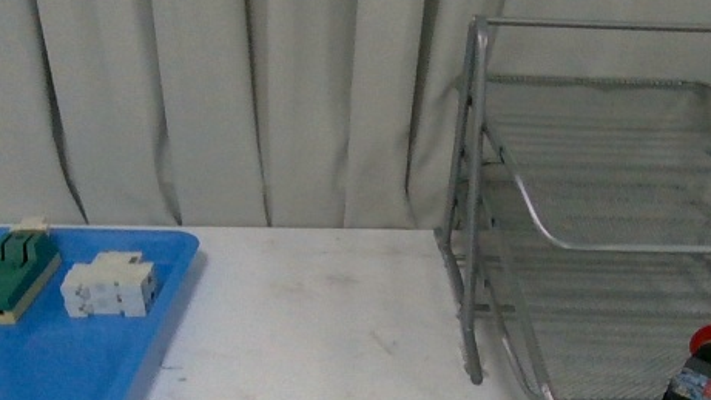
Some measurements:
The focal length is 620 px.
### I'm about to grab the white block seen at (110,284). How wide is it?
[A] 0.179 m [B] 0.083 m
B

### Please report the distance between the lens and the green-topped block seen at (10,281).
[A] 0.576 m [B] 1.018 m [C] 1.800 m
A

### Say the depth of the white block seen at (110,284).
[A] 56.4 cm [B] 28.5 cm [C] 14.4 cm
A

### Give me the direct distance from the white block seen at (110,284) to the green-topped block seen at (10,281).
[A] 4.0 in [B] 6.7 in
A

